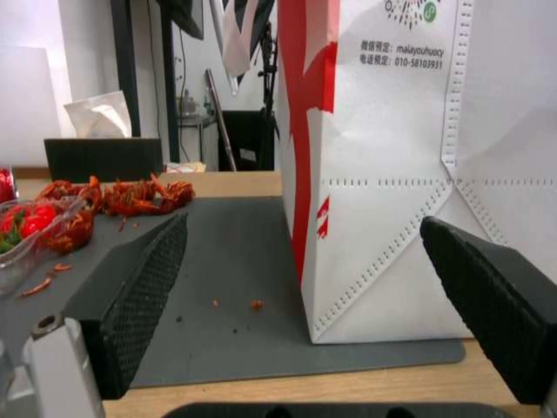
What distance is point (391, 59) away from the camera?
0.539 ft

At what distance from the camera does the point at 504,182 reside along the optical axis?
7.06 inches

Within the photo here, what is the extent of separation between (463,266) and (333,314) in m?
0.110

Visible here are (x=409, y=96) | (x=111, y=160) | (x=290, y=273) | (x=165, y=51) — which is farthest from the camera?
(x=165, y=51)

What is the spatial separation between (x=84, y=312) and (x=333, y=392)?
15.2 centimetres

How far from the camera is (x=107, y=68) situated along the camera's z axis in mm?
853

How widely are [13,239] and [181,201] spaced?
0.760ft

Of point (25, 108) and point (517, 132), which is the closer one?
point (517, 132)

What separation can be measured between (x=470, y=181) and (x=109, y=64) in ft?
3.280

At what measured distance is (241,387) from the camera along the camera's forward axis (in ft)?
0.611

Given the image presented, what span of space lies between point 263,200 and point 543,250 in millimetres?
412

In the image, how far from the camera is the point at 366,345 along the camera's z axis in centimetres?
21.0

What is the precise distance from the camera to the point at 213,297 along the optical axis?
27.1 centimetres

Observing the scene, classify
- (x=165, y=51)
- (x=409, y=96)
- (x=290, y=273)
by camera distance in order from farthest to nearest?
(x=165, y=51) → (x=290, y=273) → (x=409, y=96)

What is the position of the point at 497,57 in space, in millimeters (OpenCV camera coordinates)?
(126, -67, 166)

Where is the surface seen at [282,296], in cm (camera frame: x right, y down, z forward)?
(0.0, 6.1, 26.7)

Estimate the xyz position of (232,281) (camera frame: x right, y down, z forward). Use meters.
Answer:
(-0.051, 0.056, 0.293)

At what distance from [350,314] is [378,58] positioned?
12.5cm

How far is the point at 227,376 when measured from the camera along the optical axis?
0.192 meters

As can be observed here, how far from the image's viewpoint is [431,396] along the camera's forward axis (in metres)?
0.179

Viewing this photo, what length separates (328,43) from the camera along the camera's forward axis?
0.528 feet

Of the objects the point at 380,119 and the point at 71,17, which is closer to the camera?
the point at 380,119
